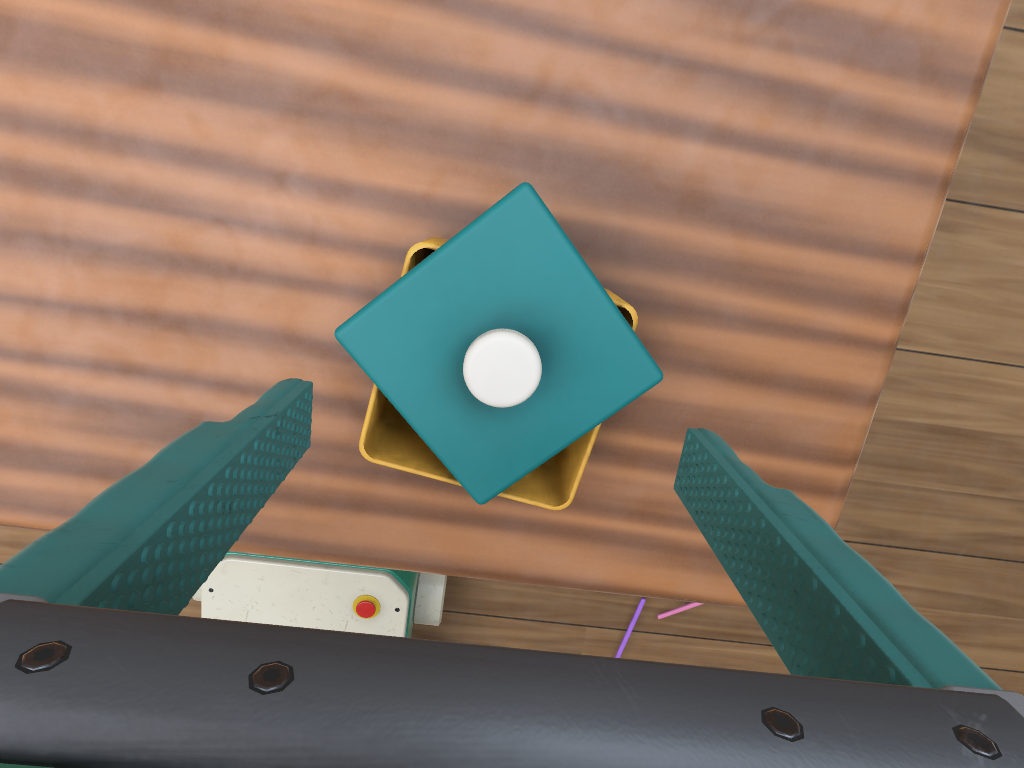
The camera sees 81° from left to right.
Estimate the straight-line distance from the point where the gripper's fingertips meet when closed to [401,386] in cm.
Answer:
10.4

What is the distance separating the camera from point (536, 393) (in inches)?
11.81

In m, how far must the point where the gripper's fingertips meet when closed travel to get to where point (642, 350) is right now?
0.12

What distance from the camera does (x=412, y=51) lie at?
316 mm

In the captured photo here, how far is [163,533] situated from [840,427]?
0.39 meters

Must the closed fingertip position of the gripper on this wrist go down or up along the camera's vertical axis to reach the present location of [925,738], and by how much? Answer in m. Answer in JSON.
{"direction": "down", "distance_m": 0.023}

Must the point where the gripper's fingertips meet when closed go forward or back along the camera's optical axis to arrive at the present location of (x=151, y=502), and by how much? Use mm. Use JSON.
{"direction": "back", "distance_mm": 93}

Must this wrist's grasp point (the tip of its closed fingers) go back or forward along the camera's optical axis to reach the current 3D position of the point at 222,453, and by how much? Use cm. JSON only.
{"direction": "back", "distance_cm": 6.8}

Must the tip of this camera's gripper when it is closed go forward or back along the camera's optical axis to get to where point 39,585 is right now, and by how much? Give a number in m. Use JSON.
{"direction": "back", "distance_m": 0.119}

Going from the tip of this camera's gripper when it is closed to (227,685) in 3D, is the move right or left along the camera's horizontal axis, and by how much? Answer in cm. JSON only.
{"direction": "left", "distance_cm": 2.6}

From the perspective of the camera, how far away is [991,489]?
1245 mm

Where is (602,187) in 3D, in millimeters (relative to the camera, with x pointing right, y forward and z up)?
(51, 338, 112)

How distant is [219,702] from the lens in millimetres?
61

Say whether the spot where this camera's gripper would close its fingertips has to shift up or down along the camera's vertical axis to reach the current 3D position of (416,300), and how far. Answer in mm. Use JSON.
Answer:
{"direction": "up", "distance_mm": 58}

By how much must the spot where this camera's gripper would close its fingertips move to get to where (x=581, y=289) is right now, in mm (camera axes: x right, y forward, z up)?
(38, 78, 64)

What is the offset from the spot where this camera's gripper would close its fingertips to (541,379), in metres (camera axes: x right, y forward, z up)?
(0.019, 0.091, 0.021)

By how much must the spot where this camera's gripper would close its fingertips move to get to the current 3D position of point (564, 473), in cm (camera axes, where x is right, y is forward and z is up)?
(3.5, 14.4, -3.5)

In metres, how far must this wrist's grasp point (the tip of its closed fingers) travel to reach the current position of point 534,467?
0.11

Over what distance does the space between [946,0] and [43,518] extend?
2.013 feet

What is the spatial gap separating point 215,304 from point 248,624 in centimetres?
32.1
